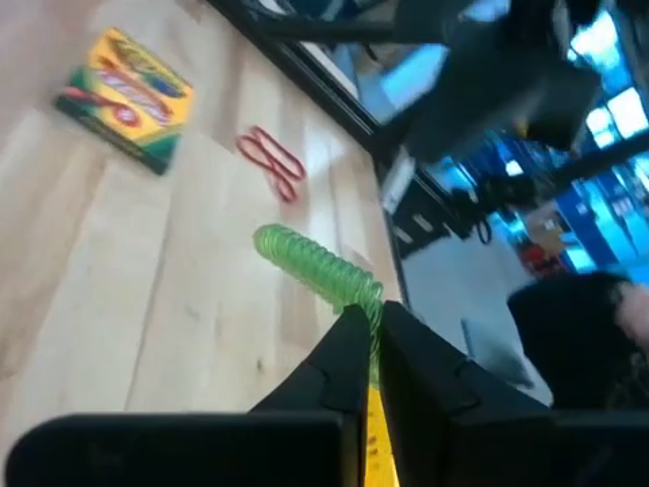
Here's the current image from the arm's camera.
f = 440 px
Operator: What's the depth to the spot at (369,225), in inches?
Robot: 20.2 inches
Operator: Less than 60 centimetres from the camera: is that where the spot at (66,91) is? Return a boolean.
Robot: true
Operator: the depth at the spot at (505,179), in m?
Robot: 0.723 metres
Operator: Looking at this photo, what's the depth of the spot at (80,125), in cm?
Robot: 25.9 centimetres
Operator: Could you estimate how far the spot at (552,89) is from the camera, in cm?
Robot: 16.2 centimetres
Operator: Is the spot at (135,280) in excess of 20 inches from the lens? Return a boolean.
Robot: false
